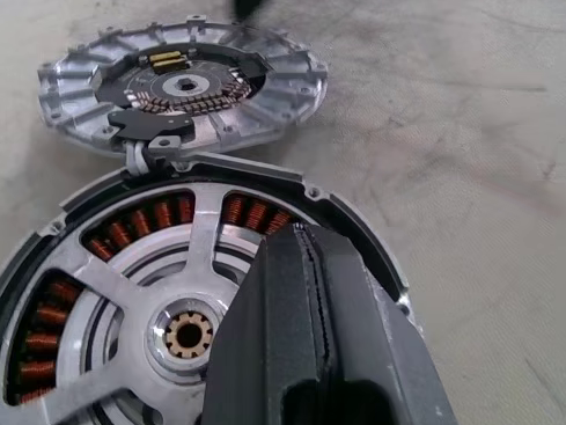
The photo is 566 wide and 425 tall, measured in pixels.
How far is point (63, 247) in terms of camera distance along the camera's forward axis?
0.108 meters

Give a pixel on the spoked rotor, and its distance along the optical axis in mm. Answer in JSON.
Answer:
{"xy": [134, 294], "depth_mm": 103}

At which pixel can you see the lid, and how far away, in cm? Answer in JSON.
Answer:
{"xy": [184, 95], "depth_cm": 13.8}

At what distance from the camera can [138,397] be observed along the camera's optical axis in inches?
3.68

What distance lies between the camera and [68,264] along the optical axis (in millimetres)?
105

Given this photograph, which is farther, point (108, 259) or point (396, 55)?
point (396, 55)

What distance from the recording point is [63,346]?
3.87 inches

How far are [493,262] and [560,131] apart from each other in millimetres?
56

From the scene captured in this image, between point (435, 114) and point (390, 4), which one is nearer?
point (435, 114)

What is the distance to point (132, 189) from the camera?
117 mm

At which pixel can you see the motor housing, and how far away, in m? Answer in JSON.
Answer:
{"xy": [45, 342], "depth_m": 0.099}

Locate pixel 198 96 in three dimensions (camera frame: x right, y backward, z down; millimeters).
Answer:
(-26, -138, -36)

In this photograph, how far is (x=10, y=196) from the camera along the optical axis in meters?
0.140

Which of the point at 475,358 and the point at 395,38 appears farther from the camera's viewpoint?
the point at 395,38

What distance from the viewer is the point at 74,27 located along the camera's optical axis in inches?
7.14

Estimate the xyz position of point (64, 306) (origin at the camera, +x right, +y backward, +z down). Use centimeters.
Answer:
(-5.2, -10.5, 2.2)

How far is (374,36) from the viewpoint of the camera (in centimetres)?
17.4

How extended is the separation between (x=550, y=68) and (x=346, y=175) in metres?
0.088

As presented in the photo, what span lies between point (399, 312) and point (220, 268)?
5.0 cm

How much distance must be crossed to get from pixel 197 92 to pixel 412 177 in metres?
0.072
